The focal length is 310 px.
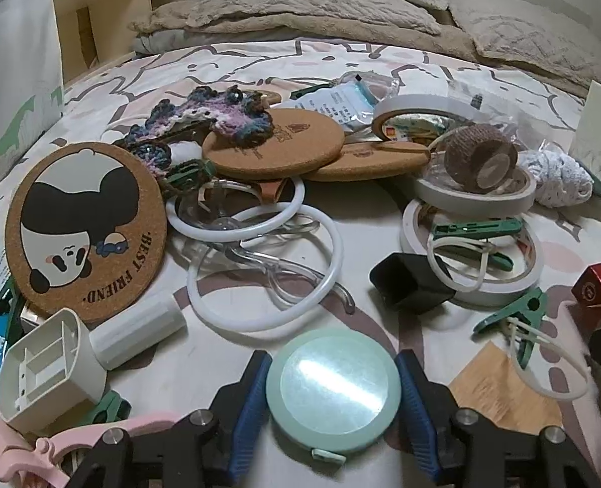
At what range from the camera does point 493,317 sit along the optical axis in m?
0.119

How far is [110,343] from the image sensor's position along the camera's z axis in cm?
10.7

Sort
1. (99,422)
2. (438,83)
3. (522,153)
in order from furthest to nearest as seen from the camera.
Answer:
(438,83), (522,153), (99,422)

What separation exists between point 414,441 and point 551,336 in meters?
0.102

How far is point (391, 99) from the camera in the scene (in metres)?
0.181

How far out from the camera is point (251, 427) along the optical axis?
8.2 cm

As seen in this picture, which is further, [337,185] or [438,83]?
[438,83]

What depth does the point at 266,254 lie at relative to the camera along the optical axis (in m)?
0.153

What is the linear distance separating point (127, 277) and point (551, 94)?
0.823m

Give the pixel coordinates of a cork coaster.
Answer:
(82, 232)

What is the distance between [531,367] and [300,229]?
141 mm

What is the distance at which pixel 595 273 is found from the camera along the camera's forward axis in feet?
0.343

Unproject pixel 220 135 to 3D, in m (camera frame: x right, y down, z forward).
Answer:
(-0.056, -0.075, 0.200)

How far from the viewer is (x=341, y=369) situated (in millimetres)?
101

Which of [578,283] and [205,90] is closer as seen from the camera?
[578,283]

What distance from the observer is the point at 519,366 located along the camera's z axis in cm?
10.0

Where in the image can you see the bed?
(243, 367)

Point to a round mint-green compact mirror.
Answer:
(334,393)

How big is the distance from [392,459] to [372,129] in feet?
0.705

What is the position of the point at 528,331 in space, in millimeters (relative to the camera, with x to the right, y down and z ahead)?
(107, 39, 112)
